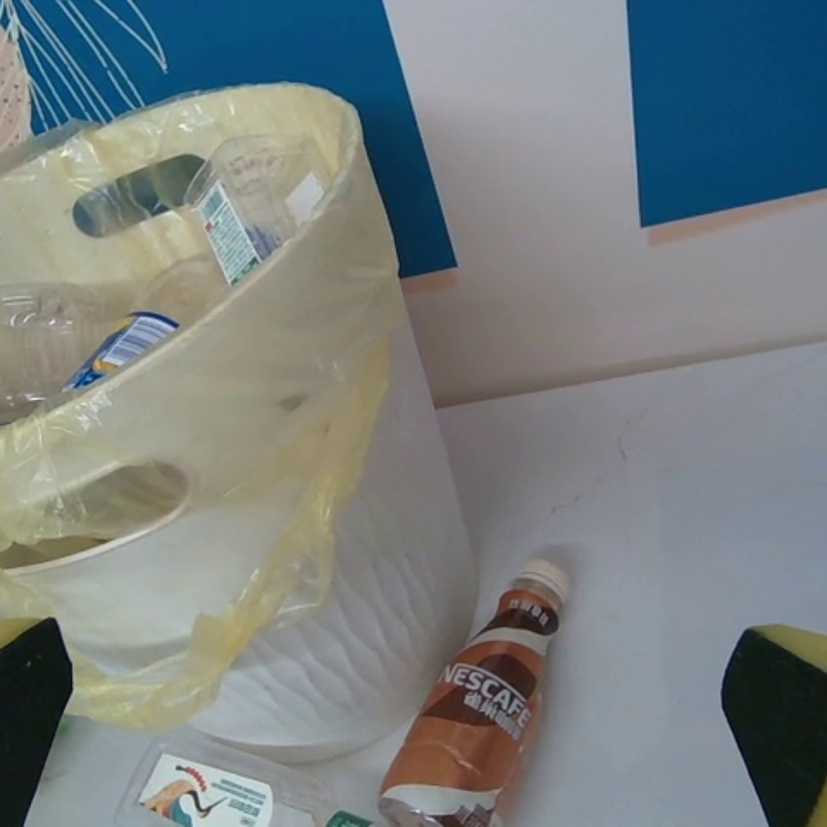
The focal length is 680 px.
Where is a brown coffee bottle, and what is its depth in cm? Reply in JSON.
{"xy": [485, 714], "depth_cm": 33.1}
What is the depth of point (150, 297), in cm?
42.9
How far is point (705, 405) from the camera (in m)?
0.487
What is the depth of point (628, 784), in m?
0.338
